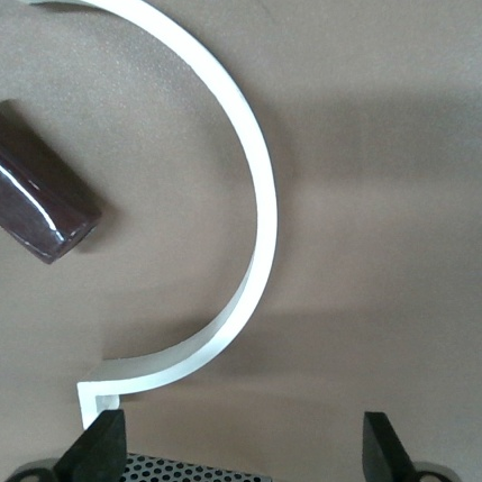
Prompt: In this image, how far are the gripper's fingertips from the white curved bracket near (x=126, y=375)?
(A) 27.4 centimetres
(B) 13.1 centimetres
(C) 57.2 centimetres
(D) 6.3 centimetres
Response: D

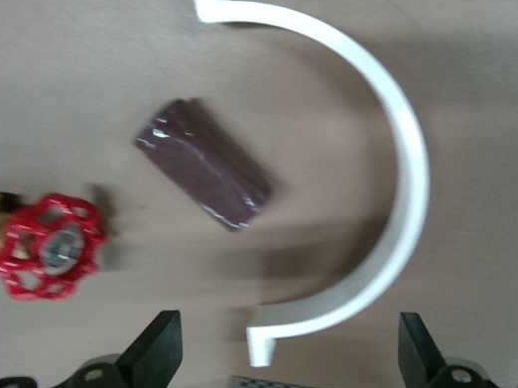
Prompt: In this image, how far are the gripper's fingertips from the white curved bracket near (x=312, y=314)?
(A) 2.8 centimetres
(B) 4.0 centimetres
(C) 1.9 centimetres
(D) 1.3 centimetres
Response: B

